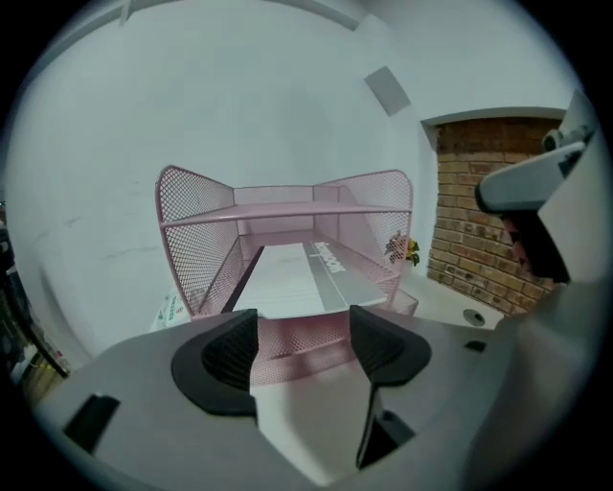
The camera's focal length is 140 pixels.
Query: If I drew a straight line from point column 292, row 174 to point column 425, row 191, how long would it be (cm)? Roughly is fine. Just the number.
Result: 62
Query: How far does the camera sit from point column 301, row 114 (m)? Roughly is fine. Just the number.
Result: 0.39
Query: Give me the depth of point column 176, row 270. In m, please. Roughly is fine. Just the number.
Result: 0.08
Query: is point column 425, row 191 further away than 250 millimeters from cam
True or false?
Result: True
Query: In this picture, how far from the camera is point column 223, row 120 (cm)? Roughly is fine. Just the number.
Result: 31
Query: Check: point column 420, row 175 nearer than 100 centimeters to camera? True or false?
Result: True
